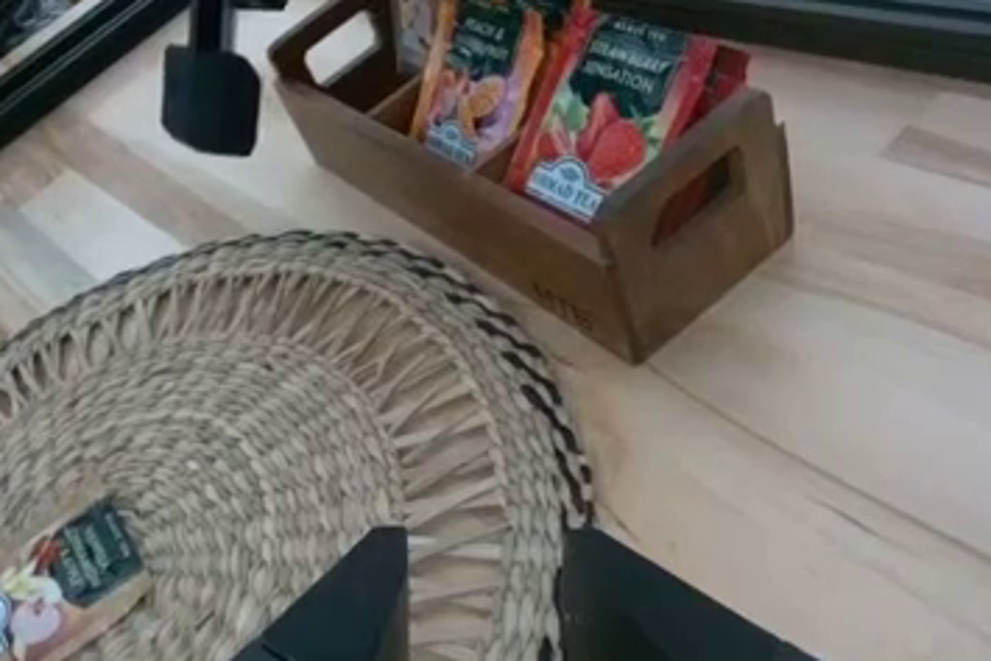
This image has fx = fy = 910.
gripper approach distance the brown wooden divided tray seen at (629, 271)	18 cm
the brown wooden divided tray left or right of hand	Right
